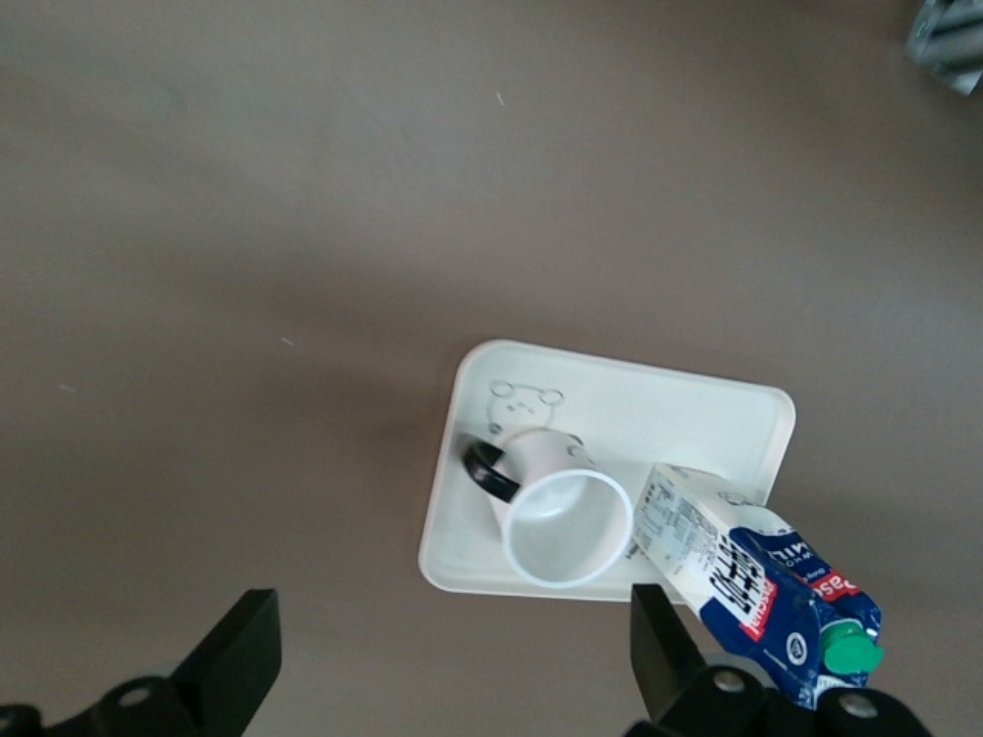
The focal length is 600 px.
Looking at this frame, should the TCP go left to align with the cup seen at 561,510? True or false? False.
How far is the tray seen at 636,415 from the end effector fingertips in inches? Number only. 14.1
Depth estimate for the cup seen at 561,510, please. (Unit: inches) Number only. 20.0
